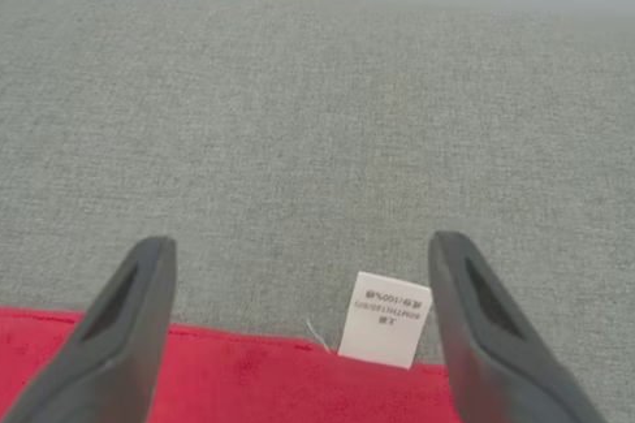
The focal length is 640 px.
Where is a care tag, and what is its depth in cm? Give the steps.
Pixel: (385, 320)
Edges: (346, 311), (422, 330)
Apparent size = √((422 - 346)² + (330 - 311)²) = 78 px
Actual size ≈ 2.8 cm
Distance from the camera = focal length × actual size / apparent size = 640 × 2.8 / 78 = 23.0 cm
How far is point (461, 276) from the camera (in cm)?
9.9
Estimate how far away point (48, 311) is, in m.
0.230
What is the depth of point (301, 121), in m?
0.283
